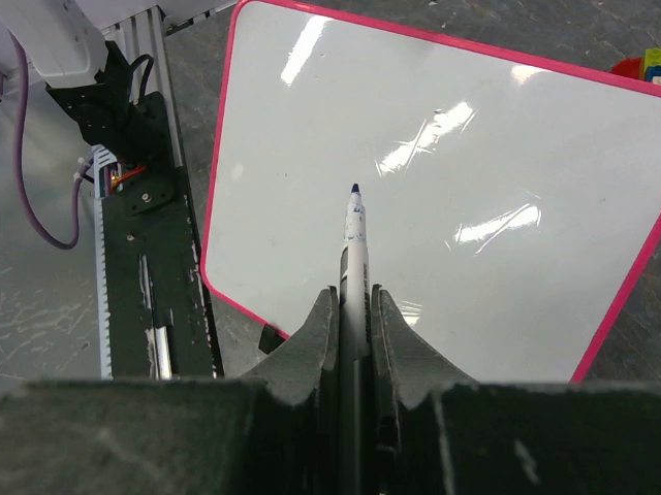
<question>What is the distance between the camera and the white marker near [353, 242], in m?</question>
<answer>0.158 m</answer>
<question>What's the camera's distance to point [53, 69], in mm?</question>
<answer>457 mm</answer>
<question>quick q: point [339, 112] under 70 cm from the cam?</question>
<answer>yep</answer>
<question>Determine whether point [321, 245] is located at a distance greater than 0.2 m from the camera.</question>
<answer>yep</answer>
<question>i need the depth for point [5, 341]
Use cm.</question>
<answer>54.7 cm</answer>
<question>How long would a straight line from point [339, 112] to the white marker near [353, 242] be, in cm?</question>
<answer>19.4 cm</answer>
